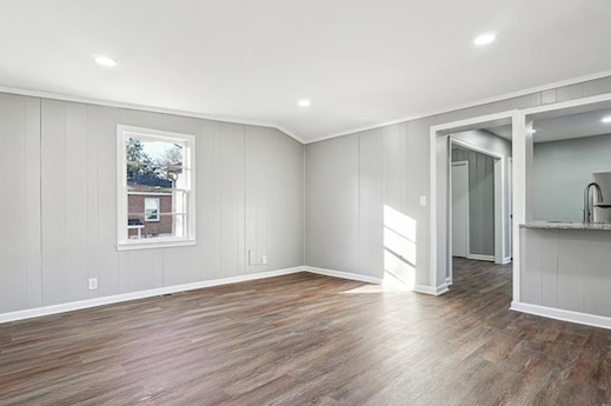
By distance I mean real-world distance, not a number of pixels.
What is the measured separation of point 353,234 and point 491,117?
260 cm

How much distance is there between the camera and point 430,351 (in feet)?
8.81

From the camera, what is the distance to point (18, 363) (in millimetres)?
2638

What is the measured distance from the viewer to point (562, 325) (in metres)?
3.26

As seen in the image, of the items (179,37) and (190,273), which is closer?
(179,37)

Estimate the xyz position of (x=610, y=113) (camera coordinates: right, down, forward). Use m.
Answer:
(4.48, -1.31, 4.87)

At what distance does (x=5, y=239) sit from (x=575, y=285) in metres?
5.96

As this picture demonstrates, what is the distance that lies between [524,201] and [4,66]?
5349mm

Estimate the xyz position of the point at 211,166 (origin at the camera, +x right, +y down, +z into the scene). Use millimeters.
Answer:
(-1401, -543, 5105)

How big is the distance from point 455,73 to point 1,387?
4.39m

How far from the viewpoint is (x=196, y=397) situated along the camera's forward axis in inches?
82.0

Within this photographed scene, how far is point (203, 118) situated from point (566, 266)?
488 cm

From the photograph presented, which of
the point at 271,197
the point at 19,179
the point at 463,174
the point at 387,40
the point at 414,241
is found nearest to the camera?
the point at 387,40

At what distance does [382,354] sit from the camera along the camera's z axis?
8.63 feet

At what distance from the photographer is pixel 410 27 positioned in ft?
8.15

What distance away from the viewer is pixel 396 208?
16.2 feet

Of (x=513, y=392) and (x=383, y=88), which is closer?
(x=513, y=392)

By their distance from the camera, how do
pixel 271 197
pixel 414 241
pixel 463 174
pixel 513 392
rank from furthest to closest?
1. pixel 463 174
2. pixel 271 197
3. pixel 414 241
4. pixel 513 392

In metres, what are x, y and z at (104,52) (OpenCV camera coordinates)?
(-1.71, -1.28, 2.94)

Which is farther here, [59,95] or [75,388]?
[59,95]

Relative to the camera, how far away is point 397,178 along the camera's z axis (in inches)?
194

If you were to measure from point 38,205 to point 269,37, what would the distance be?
3228mm

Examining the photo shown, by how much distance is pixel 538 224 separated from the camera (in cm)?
353
